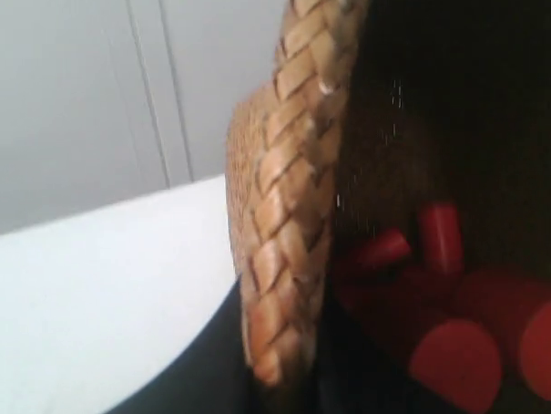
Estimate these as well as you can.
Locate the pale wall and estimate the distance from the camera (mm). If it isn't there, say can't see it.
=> [75, 95], 604 mm
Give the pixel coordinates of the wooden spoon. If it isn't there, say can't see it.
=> can't see it
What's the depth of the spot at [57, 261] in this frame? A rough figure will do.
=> 578 mm
